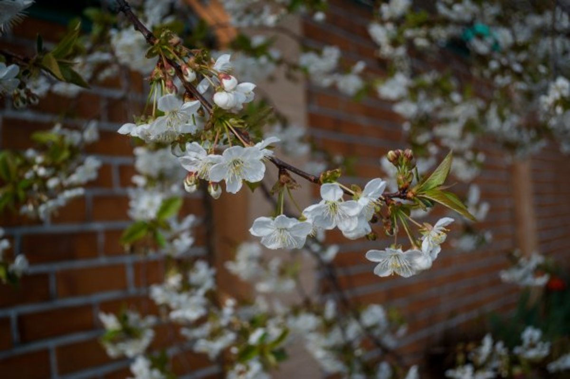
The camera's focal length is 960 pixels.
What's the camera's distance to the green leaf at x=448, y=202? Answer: Roughly 43.2 cm.
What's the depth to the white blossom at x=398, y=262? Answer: Roughly 45.3 cm.
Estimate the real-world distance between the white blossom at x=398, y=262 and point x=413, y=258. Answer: Best guess: 0.7 cm.
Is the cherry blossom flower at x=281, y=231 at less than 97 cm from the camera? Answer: yes
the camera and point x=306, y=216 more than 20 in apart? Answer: no
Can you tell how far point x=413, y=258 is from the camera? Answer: I'd say 45.4 cm.
